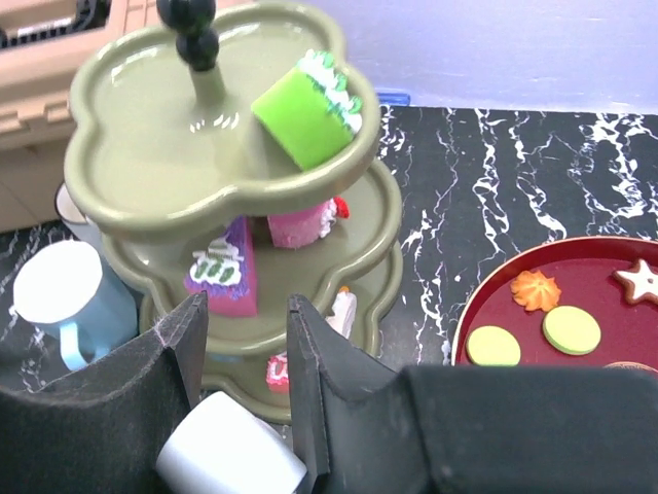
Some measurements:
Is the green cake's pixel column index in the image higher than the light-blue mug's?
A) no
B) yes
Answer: B
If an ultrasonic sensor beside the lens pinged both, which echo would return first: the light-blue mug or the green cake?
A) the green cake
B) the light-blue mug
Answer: A
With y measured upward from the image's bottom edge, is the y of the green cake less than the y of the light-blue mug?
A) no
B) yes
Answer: A
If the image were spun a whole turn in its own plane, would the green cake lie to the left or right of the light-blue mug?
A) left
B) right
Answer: B
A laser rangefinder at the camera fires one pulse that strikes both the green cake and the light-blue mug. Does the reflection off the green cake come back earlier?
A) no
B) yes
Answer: B
